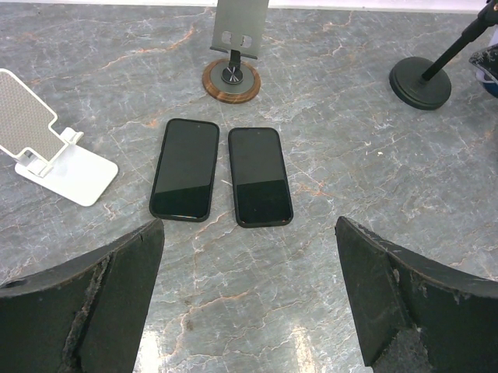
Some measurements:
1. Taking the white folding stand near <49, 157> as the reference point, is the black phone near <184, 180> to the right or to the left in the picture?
right
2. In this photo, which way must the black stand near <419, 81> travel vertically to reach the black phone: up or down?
down
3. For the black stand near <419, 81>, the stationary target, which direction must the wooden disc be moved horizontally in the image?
right
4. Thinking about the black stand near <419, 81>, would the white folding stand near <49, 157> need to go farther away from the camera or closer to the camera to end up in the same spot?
farther
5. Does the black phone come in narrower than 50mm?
no
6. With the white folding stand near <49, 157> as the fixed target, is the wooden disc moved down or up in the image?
down
